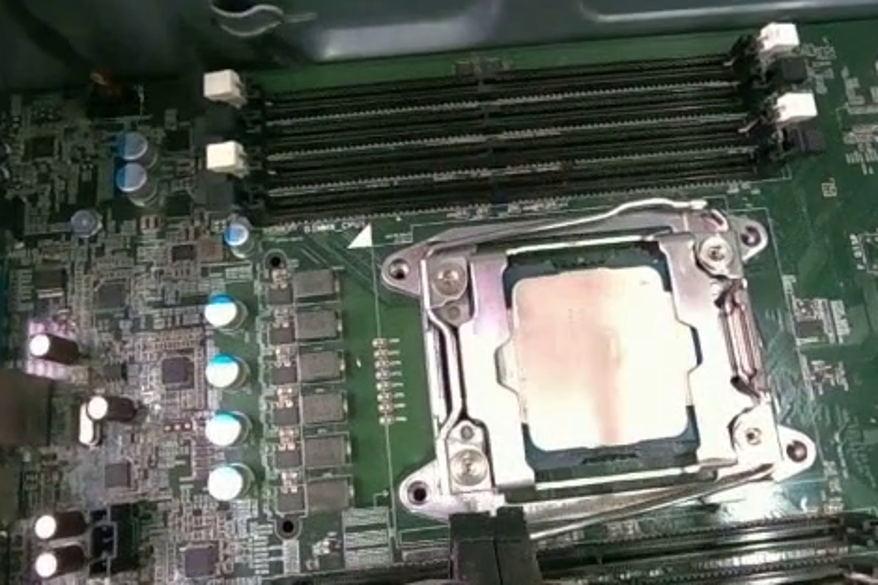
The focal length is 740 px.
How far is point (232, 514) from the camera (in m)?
0.178
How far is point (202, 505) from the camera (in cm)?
17.9
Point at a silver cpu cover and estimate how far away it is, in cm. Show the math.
Pixel: (608, 359)
Edges: (429, 384), (757, 337)
Size in the image = sqrt((757 - 429)^2 + (384 - 337)^2) = 331 px
Actual size ≈ 8.3 cm
Depth = focal length * actual size / size in the image = 740 * 8.3 / 331 = 18.6 cm
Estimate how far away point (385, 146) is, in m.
0.203
